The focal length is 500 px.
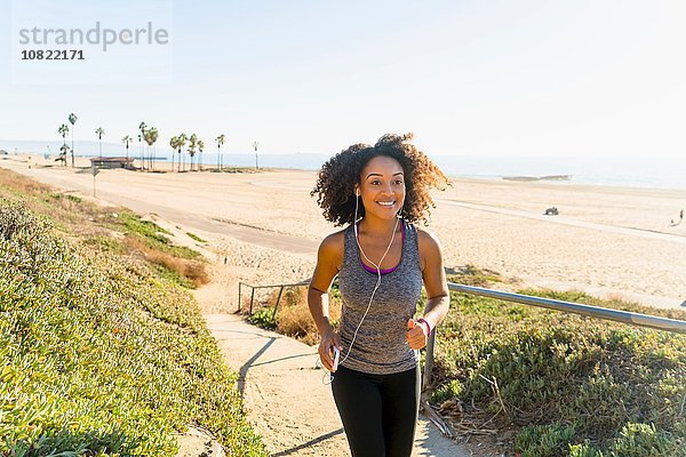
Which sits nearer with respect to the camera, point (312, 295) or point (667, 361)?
point (312, 295)

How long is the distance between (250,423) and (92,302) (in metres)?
1.53

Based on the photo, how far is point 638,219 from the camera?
36.2 m

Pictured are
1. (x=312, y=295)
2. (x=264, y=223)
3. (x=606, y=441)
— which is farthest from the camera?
(x=264, y=223)

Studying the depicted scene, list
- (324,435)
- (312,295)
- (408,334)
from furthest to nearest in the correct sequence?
(324,435), (312,295), (408,334)

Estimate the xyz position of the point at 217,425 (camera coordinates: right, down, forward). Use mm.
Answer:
(-726, 1144, 2895)

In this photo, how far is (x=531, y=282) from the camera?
17.2m

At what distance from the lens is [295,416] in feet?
13.7

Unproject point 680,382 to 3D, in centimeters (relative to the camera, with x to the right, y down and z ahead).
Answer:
(222, 101, 328)

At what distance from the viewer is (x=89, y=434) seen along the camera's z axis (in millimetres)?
1737

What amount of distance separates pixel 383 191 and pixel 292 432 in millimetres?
2348

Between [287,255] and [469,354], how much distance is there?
16.5m

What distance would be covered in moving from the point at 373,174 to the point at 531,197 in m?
54.3

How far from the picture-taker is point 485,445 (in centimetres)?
367

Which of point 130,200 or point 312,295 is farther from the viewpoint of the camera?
point 130,200

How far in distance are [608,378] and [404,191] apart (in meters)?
2.20

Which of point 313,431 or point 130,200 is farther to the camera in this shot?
point 130,200

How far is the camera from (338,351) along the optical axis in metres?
2.30

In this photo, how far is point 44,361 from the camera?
7.16 feet

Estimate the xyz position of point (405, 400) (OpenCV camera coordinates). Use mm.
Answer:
(300, 828, 2400)

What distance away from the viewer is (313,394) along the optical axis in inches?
182

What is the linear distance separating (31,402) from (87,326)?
4.08 feet

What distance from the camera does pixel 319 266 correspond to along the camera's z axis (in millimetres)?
2574
